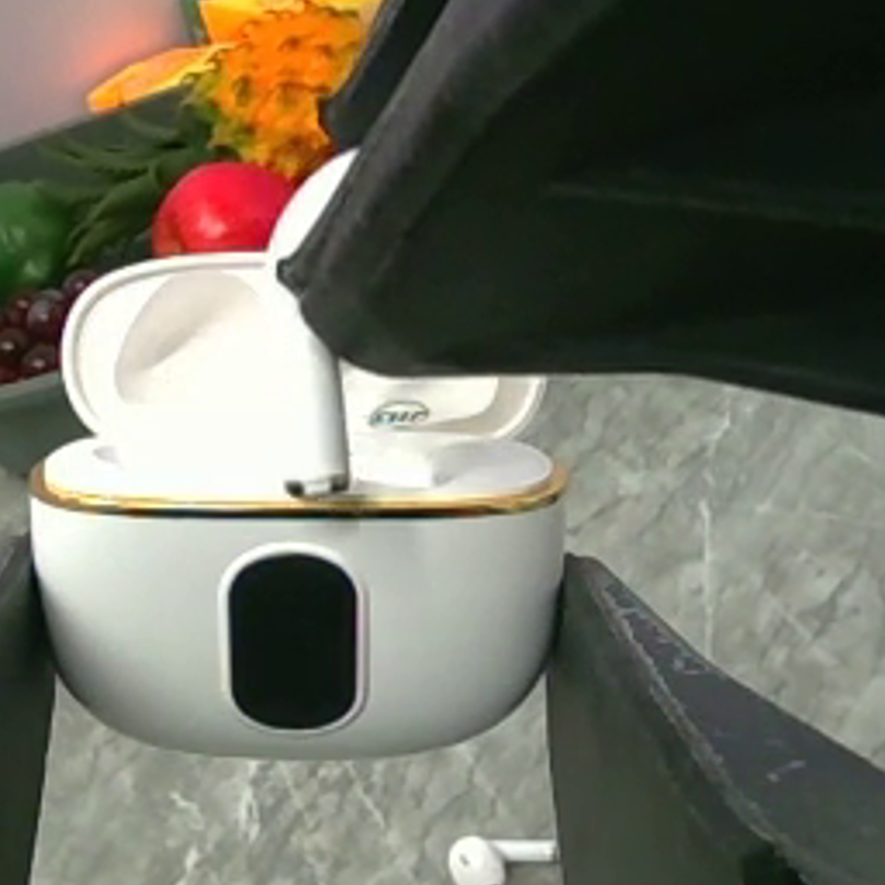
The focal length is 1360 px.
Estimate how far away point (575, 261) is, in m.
0.10
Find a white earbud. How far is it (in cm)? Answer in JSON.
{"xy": [478, 859], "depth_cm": 38.6}
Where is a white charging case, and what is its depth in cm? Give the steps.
Position in the image: (229, 617)
Edges: (50, 458), (547, 458)
Apparent span = 547 - 50 = 497 px
True span: about 5.0 cm
Distance from the camera = focal length * true span / apparent span = 1360 * 5.0 / 497 = 13.7 cm
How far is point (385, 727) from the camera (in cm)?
13.4
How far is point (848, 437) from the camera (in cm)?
50.1
